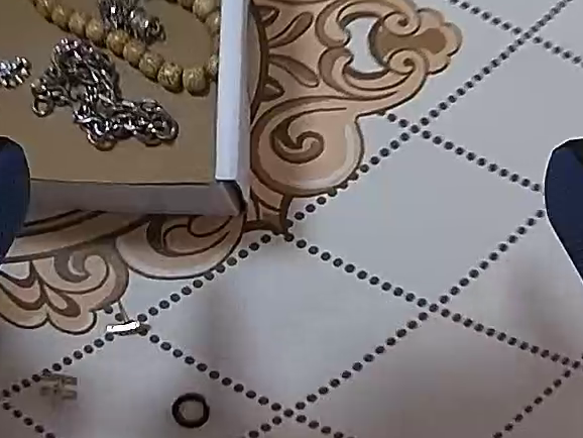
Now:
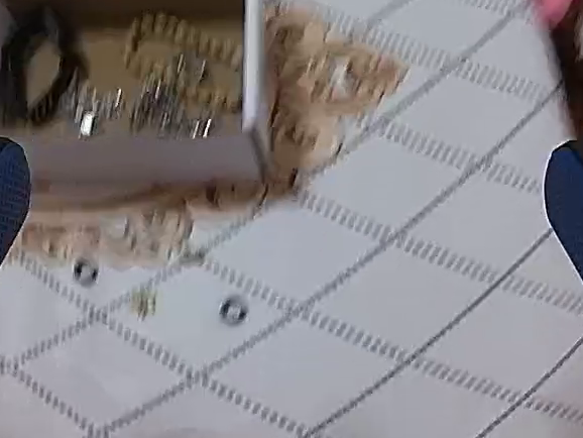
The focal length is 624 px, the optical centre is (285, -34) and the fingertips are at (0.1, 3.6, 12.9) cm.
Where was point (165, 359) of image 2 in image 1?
out of view
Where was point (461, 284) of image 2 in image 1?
[519, 376]
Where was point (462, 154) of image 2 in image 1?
[532, 189]
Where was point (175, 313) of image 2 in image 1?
[107, 403]
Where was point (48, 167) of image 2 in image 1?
out of view
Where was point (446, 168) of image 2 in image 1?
[509, 208]
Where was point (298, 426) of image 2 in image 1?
out of view
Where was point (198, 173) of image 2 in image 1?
[141, 207]
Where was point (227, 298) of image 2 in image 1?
[183, 389]
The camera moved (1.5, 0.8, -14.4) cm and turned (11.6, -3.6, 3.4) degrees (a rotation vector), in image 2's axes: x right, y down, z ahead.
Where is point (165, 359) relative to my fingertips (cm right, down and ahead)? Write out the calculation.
Match in image 1: out of view, so can't triangulate
Estimated depth: about 26.7 cm
Right of the camera: about -6.1 cm
Down from the camera: about 20.0 cm
From the fingertips = (right, down, depth) - fingertips = (-6.1, 20.0, 26.7) - (0.1, 3.6, 12.9) = (-6.2, 16.4, 13.8) cm
Between the fingers? no
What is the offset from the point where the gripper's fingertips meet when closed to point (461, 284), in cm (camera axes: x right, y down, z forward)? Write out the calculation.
Match in image 1: (519, 376)
Lens distortion: too large to triangulate
Estimated depth: about 28.2 cm
Right of the camera: about 9.1 cm
Down from the camera: about 16.4 cm
From the fingertips = (right, down, depth) - fingertips = (9.1, 16.4, 28.2) - (0.1, 3.6, 12.9) = (9.0, 12.8, 15.3) cm
Between the fingers? no
